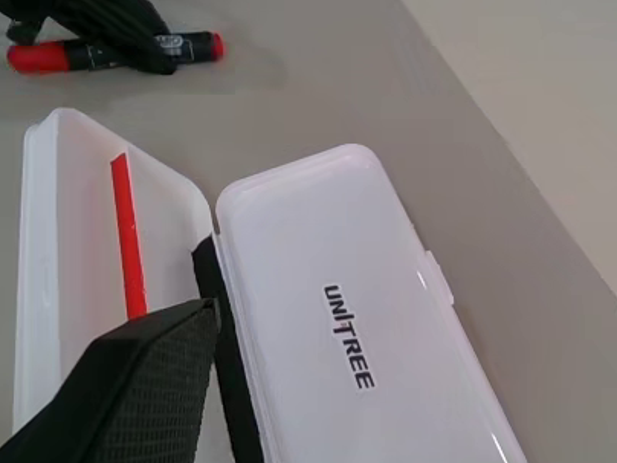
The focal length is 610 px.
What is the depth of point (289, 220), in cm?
28.5
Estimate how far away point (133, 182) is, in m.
0.265
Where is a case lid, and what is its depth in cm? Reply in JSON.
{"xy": [393, 450], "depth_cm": 21.8}
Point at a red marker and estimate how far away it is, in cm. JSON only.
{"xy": [193, 48], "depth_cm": 37.7}
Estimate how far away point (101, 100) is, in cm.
35.8
